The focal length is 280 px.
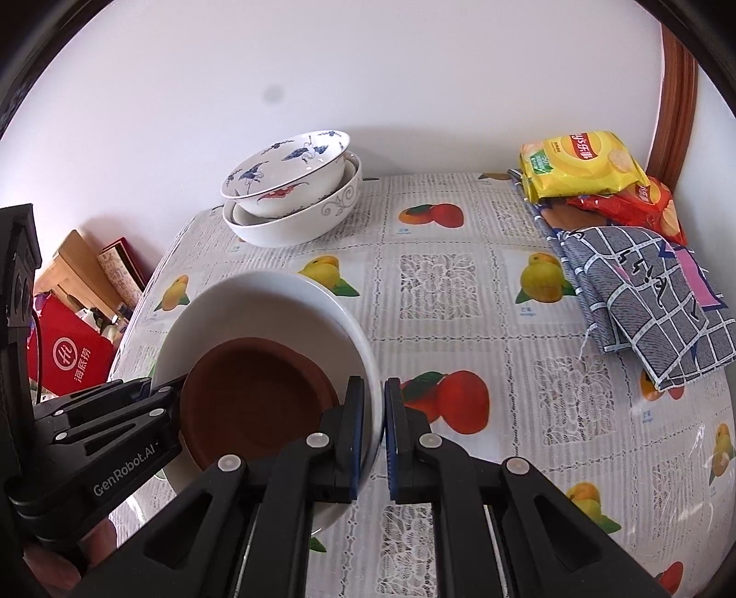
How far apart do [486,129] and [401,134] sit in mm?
136

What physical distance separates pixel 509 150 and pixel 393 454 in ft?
1.568

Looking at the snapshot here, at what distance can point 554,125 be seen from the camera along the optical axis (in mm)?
315

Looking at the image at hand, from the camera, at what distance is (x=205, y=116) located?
0.336m

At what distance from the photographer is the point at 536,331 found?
23.3 centimetres

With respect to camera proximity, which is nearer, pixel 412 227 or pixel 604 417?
pixel 604 417

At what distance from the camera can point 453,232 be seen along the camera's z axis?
0.322 meters

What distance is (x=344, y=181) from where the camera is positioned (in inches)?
13.18

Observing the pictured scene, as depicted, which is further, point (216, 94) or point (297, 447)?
point (216, 94)

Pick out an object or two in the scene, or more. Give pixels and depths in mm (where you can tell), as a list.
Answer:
- brown bowls (253,405): 116 mm
- red box (69,364)
- white bowl (258,304): 138 mm

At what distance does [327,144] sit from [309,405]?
37.7 centimetres

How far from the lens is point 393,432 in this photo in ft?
0.269

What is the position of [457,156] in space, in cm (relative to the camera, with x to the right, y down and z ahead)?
(13.5, -25.5, 39.4)

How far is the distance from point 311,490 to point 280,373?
63mm

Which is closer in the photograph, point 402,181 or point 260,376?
point 260,376

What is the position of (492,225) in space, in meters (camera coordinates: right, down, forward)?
(0.149, -0.110, 0.322)

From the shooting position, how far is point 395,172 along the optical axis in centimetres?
42.9

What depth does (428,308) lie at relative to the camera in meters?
0.268
